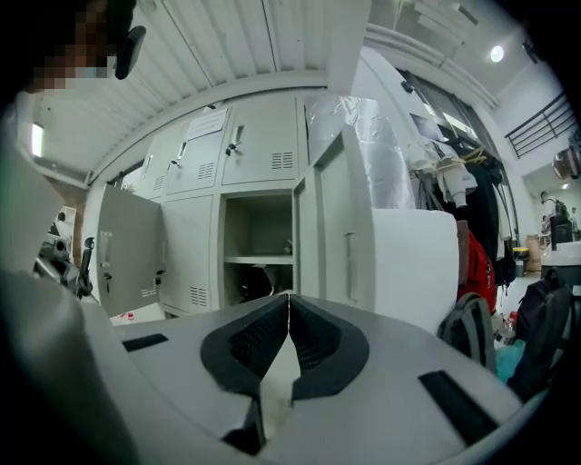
Q1. Give me the range from the camera to the top doors at [264, 150]. Tell me briefly.
A1. The estimated depth of the top doors at [264, 150] from the camera is 43.3 cm.

Q2. Give me the range from the camera to the point at [415, 204]. Tell me briefly.
A2. Relative to the camera, the point at [415, 204] sits at a depth of 44.2 cm.

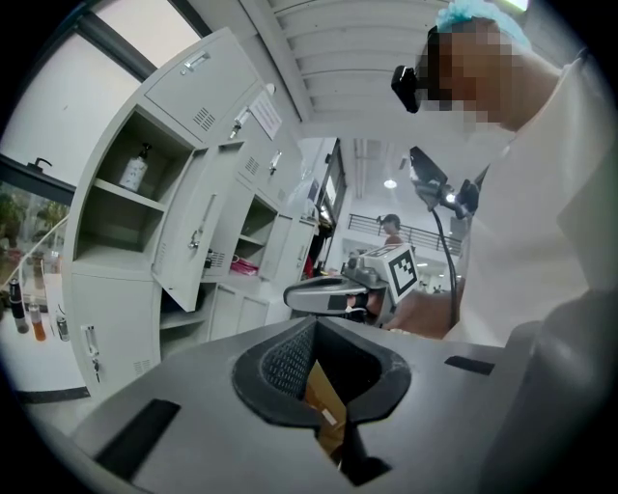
Q3. Give me the range from the camera to the point at [228, 221]. Tell me briefly.
A3. The estimated depth of the point at [228, 221] from the camera is 57.6 cm.

Q4. Give me the range from the camera to the point at [232, 127]. Tell me briefly.
A4. Relative to the camera, the point at [232, 127] sits at a depth of 43.9 cm.

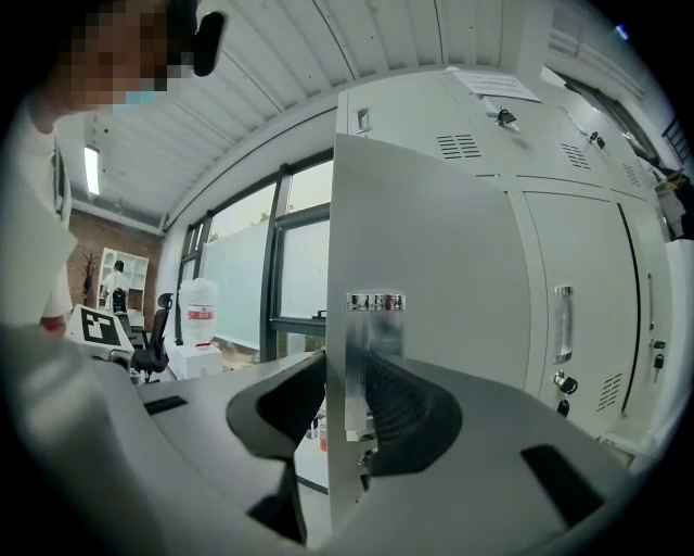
Q5. Give me the range from the camera to the point at [270, 168]. Tell me briefly.
A5. The estimated depth of the point at [270, 168] from the camera is 154.4 cm.

Q6. Give me the range from the camera to the point at [292, 212]. Tell me briefly.
A6. Relative to the camera, the point at [292, 212] sits at a depth of 142.5 cm.

